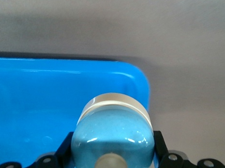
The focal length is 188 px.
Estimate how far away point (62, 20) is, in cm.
21.8
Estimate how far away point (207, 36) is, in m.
0.229
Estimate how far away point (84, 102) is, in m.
0.252
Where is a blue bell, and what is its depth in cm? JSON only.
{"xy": [111, 134], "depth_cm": 11.7}
